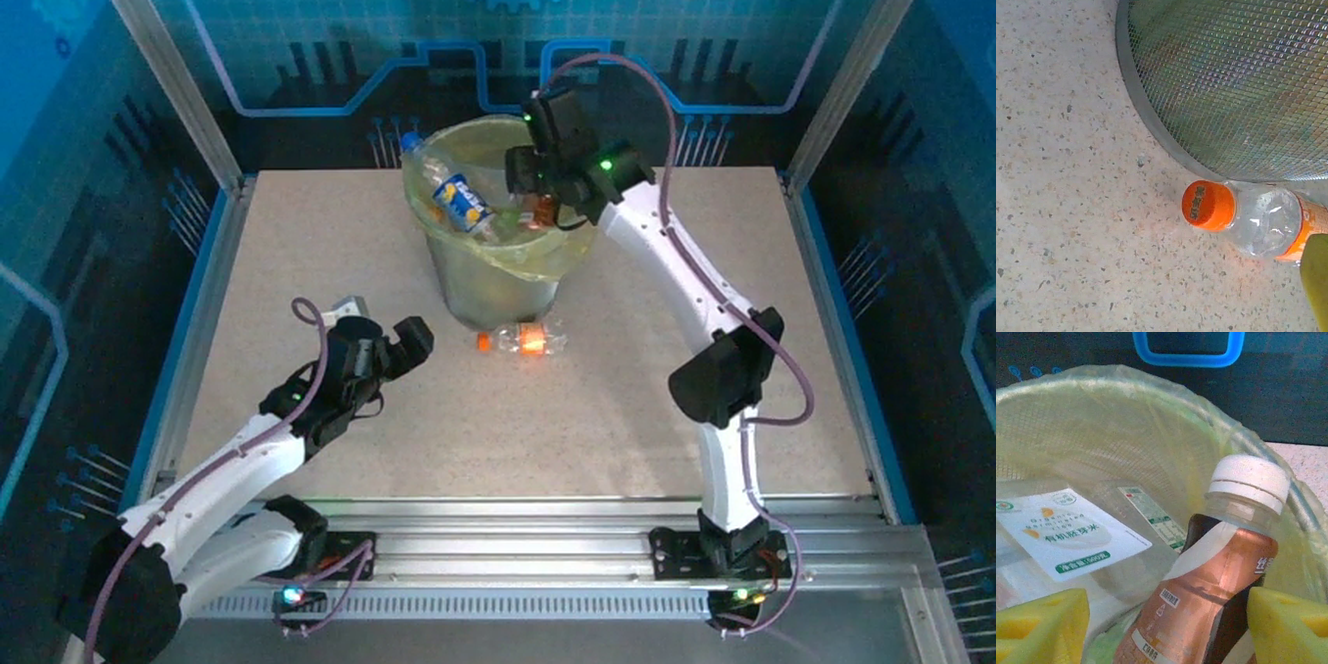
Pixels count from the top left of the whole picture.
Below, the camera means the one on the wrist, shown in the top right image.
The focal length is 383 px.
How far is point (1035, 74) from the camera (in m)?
0.245
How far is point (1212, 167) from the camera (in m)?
0.279
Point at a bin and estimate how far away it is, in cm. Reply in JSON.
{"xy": [1284, 54], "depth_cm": 18.9}
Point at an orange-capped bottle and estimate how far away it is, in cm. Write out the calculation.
Position in the image: (1255, 220)
Opposite edges: (1251, 255), (1262, 186)
Apparent span = √((1262 − 1251)² + (255 − 186)²) = 70 px
True span ≈ 4.6 cm
Depth = focal length × true span ÷ apparent span = 383 × 4.6 ÷ 70 = 25.2 cm
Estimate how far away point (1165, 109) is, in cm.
26.7
